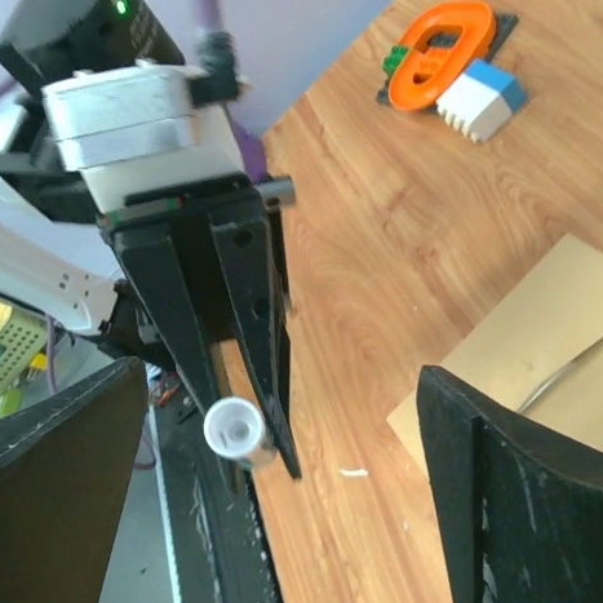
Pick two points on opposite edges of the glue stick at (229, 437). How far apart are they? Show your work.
Physical span ~ 2.3 cm
Edges: (209, 445), (265, 424)
Span in pixels = sqrt((265 - 209)**2 + (445 - 424)**2) = 60 px
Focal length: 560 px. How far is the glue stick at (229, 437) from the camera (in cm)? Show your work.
Depth = focal length * physical span / span in pixels = 560 * 2.3 / 60 = 21.5 cm
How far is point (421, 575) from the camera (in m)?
0.416
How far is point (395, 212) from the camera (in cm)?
59.4
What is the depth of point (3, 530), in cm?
7.9
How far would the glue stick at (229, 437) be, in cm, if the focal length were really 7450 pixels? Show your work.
Depth = focal length * physical span / span in pixels = 7450 * 2.3 / 60 = 285.6 cm
